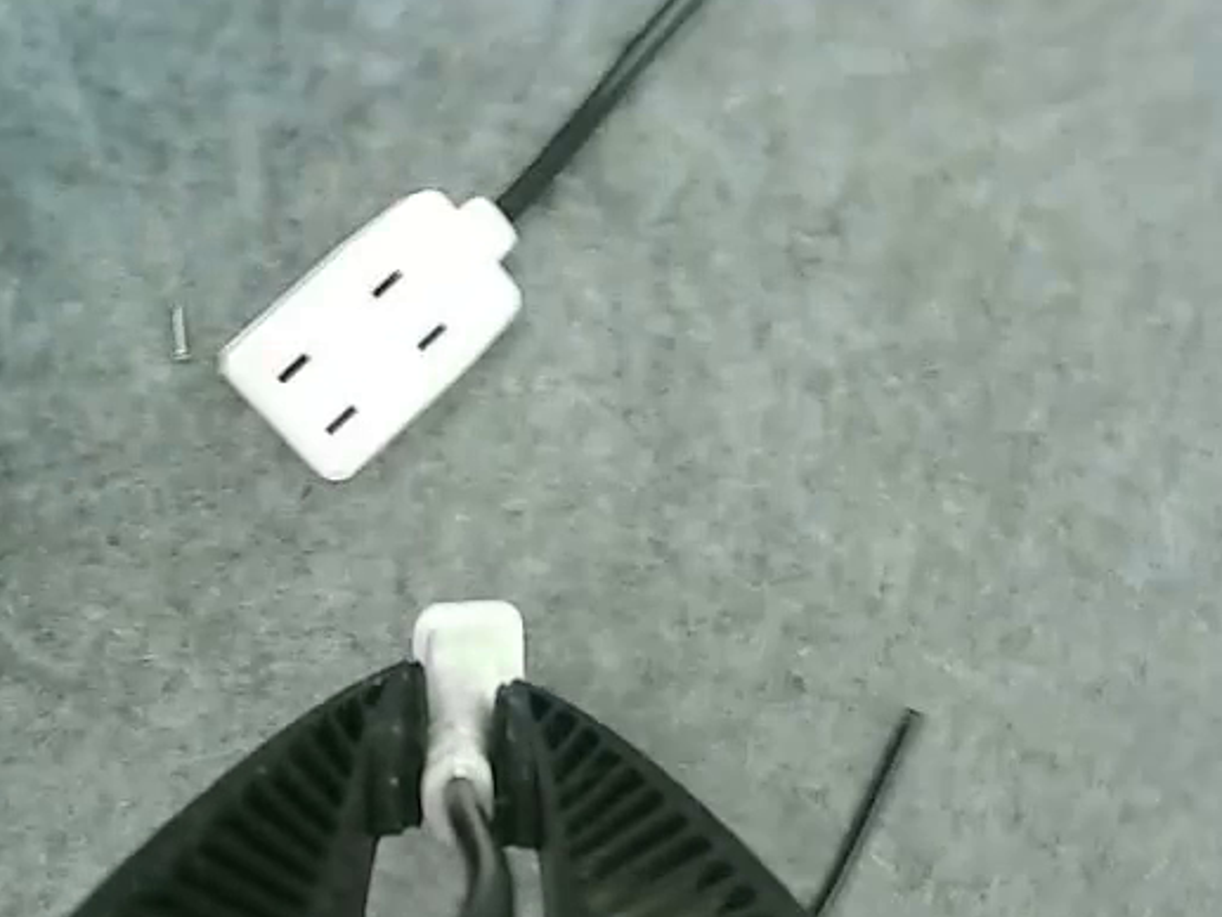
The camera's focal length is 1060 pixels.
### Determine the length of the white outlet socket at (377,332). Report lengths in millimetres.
I'd put the white outlet socket at (377,332) at 59 millimetres.

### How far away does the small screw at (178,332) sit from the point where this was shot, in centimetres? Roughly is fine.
19 centimetres.

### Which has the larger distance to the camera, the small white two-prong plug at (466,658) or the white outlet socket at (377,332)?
The white outlet socket, it's more distant.

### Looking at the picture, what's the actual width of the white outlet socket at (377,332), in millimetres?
30 millimetres or so.

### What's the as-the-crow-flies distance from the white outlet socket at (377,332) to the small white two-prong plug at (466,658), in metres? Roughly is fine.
Looks like 0.07 metres.

